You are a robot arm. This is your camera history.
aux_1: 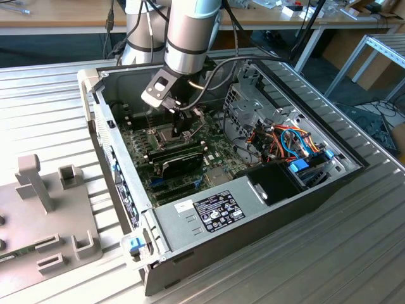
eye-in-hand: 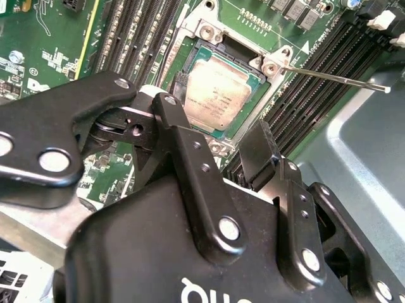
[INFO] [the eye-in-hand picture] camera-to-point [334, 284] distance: 8 cm
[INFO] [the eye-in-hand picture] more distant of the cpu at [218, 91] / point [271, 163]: the cpu at [218, 91]
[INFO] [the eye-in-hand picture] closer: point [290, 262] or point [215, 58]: point [290, 262]
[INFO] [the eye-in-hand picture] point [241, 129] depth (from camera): 19 cm
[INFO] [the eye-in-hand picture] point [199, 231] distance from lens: 7 cm
